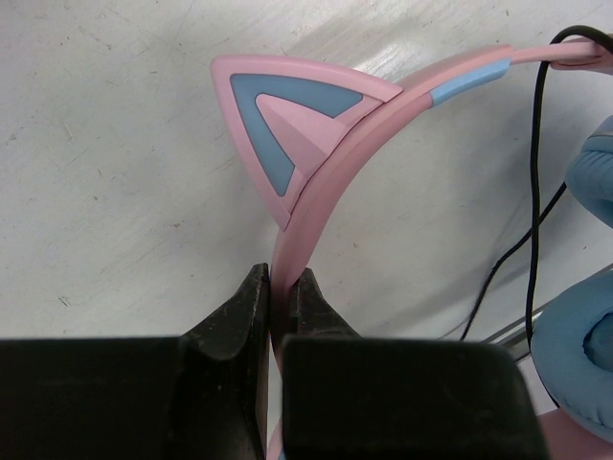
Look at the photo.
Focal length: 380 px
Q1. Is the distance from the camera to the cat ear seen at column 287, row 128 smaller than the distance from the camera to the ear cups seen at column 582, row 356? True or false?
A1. true

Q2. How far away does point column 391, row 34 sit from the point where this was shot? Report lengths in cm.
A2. Somewhere near 15.0 cm.

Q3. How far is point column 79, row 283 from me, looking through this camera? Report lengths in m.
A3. That's 0.174 m.

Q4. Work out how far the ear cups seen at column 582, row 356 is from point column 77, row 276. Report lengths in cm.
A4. I'd say 22.5 cm.

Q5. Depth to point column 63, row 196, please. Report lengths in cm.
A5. About 15.3 cm.

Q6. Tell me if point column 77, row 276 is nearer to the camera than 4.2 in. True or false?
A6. false

